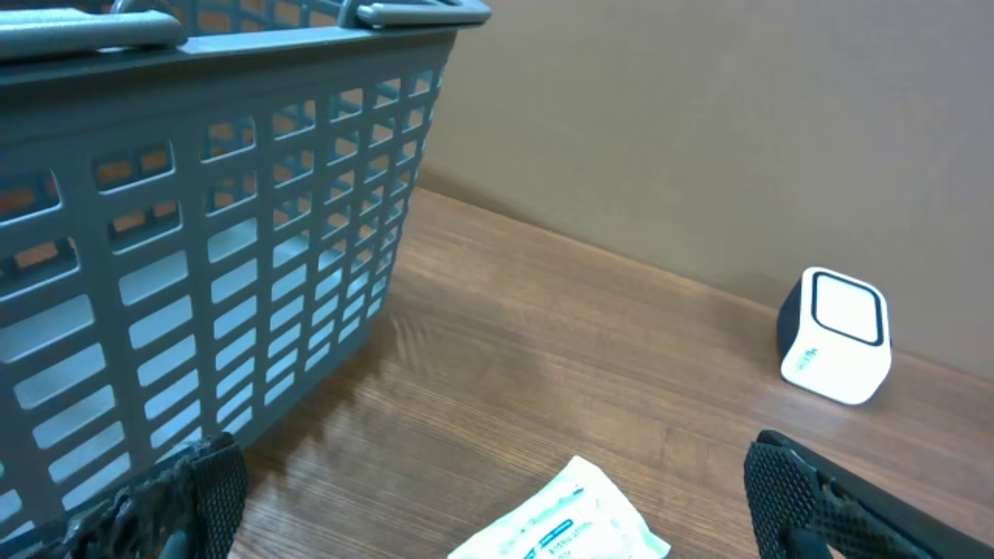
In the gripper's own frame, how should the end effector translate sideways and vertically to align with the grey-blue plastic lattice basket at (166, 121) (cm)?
The sideways and vertical offset from the gripper's axis to the grey-blue plastic lattice basket at (166, 121) is 10.5 cm to the left and 4.8 cm up.

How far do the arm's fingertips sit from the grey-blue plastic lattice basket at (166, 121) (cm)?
Around 14.9 cm to the grey-blue plastic lattice basket at (166, 121).

